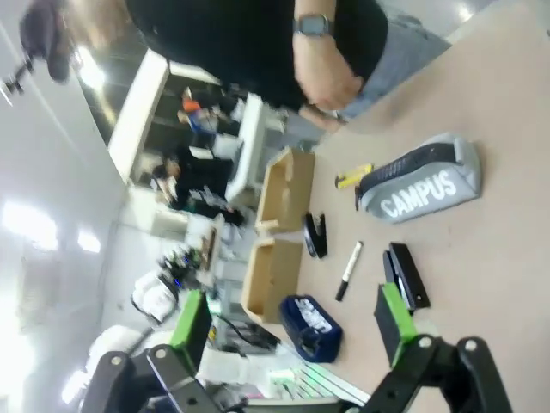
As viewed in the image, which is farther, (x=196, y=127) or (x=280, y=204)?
(x=196, y=127)

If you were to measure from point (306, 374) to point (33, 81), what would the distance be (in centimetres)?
261.8

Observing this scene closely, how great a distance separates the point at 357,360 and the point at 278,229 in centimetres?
46.7

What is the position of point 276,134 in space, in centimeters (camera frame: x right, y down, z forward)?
(0.9, -109.3, 433.1)

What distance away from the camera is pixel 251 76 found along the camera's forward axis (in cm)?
69.1

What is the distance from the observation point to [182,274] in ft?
3.830

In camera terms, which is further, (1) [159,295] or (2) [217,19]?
(1) [159,295]

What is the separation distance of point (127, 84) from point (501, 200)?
6596 mm

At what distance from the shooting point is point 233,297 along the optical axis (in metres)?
2.563

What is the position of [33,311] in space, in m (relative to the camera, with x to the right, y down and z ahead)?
(-2.470, 1.030, 2.350)

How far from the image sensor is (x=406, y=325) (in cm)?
10.3

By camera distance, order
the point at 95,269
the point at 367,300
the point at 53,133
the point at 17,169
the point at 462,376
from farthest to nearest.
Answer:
the point at 95,269 > the point at 53,133 > the point at 17,169 > the point at 367,300 > the point at 462,376

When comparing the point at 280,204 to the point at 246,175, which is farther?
the point at 246,175

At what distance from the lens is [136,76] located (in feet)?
18.178

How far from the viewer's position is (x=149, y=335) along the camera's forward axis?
103.8 centimetres

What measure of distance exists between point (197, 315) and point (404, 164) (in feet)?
1.151

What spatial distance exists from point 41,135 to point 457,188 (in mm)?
2946

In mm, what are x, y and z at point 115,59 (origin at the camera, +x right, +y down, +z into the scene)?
(-3343, -3154, 5315)

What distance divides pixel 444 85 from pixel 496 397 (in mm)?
515

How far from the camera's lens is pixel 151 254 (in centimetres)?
596.6

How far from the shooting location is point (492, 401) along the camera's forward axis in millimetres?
61

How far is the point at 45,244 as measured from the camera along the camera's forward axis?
2.583m

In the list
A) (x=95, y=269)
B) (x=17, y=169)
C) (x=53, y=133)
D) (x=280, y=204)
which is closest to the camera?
(x=280, y=204)
